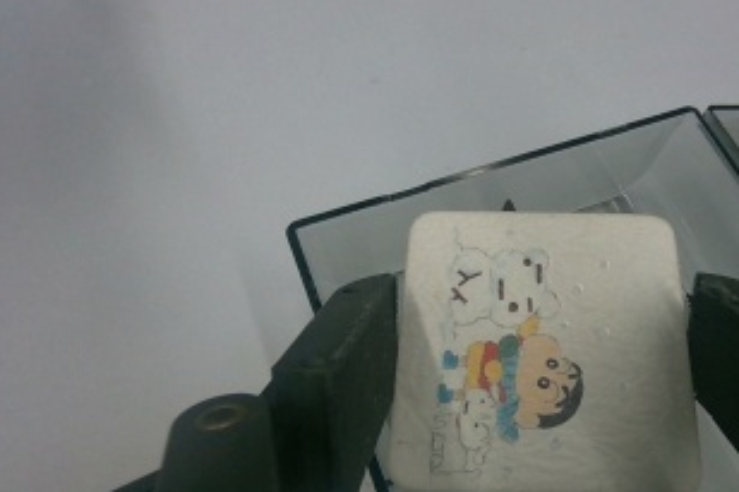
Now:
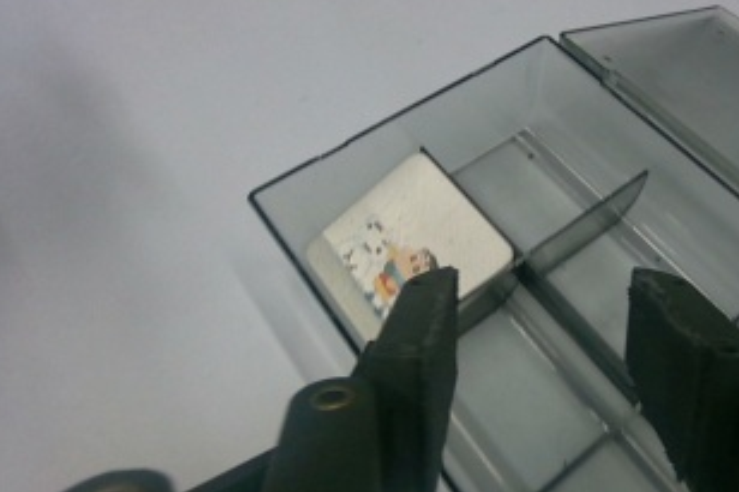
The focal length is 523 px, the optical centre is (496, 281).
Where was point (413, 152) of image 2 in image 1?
[497, 206]
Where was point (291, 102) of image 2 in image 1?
[357, 82]
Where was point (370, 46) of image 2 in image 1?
[464, 38]
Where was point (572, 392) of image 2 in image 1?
out of view
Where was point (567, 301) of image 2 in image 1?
hidden
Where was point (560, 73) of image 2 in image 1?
[691, 152]
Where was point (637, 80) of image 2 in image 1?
out of view
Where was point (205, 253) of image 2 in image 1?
[212, 249]
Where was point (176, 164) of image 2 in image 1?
[204, 124]
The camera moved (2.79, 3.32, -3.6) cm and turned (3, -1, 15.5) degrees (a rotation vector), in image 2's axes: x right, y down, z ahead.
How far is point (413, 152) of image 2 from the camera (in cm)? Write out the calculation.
Same point in image 1: (497, 206)
Lens distortion: small
Corrected for the turn = (497, 206) rotated by (-3, 1, -15.5) degrees = (490, 235)
Parallax in y = 235 − 152 = 83 px
Pixels from centre = 235 − 281 = -46 px
Depth = (focal length × move down − pixels from centre × move ahead) / parallax = (523 × 3.32 − (-46) × (-3.6)) / 83 = (1736.36 − 165.6) / 83 = 1570.76 / 83 = 18.9 cm
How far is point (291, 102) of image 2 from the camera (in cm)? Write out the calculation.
Same point in image 1: (357, 82)
Lens distortion: small
Corrected for the turn = (357, 82) rotated by (-3, 1, -15.5) degrees = (325, 155)
Parallax in y = 155 − 102 = 53 px
Pixels from centre = 155 − 281 = -126 px
Depth = (focal length × move down − pixels from centre × move ahead) / parallax = (523 × 3.32 − (-126) × (-3.6)) / 53 = (1736.36 − 453.6) / 53 = 1282.76 / 53 = 24.2 cm
